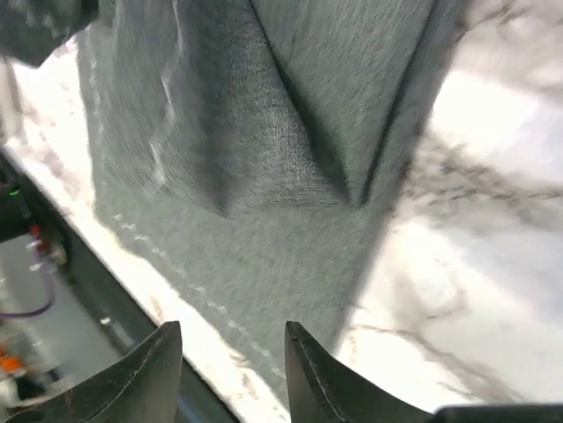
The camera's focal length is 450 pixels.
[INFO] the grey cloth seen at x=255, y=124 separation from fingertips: 9.2 cm.
